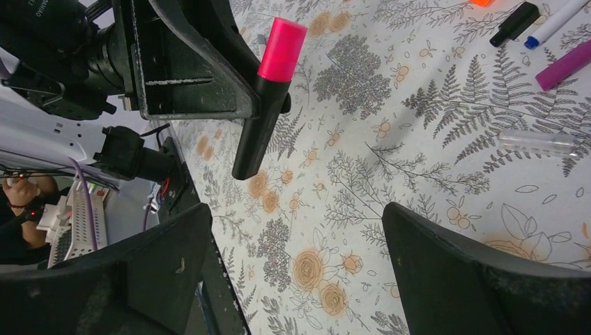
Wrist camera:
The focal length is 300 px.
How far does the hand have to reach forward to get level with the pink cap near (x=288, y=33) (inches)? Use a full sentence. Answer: The fingertips would draw even with the pink cap near (x=288, y=33) after a forward move of 3 inches.
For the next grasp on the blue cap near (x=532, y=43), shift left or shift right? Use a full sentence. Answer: Relative to the end effector, the blue cap near (x=532, y=43) falls on the right.
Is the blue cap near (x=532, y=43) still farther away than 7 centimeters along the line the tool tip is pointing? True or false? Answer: True
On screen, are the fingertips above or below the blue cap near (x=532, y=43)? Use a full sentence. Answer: In the photo, the fingertips are below the blue cap near (x=532, y=43).
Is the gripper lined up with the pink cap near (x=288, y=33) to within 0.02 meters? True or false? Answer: False
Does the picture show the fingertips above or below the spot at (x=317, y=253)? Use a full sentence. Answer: The fingertips appear above the spot at (x=317, y=253) in the picture.
